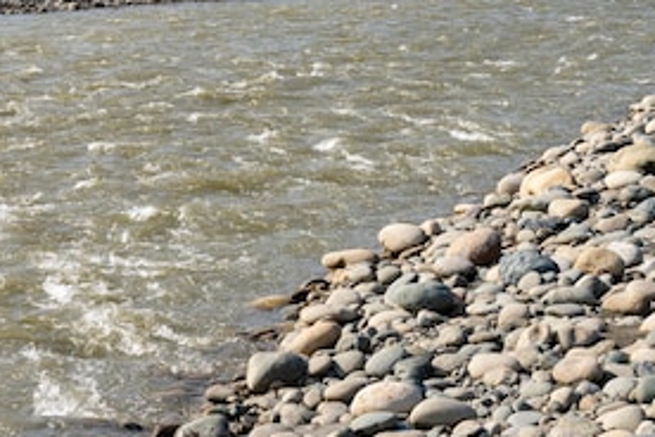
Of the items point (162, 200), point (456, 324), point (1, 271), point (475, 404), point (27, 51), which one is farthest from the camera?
point (27, 51)

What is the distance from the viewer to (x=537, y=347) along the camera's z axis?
7.24m

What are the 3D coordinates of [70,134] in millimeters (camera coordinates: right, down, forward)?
(-3082, -1020, 16039)

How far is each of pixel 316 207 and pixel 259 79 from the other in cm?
912

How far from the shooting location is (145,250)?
34.5 ft

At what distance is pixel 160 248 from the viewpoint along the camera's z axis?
10601mm

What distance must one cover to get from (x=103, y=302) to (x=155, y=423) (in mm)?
2145

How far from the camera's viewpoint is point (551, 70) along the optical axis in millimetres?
21673

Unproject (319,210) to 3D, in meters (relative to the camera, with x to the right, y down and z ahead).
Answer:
(-0.07, -0.08, 11.86)

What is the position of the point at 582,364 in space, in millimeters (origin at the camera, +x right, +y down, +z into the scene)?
(1329, 762, 6751)

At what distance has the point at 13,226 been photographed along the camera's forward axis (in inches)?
447

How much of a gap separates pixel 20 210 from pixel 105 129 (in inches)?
174

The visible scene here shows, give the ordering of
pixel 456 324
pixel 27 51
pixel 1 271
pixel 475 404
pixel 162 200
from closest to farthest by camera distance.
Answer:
pixel 475 404 → pixel 456 324 → pixel 1 271 → pixel 162 200 → pixel 27 51

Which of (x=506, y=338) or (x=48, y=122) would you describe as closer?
(x=506, y=338)

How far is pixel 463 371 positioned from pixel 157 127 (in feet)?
32.4

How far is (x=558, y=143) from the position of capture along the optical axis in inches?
584

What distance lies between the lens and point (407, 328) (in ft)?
26.3

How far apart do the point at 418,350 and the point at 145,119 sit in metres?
10.1

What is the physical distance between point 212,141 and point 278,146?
886 millimetres

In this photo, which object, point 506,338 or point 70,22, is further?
point 70,22

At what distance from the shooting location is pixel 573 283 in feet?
27.1

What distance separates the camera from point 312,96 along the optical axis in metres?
19.1

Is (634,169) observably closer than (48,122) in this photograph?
Yes
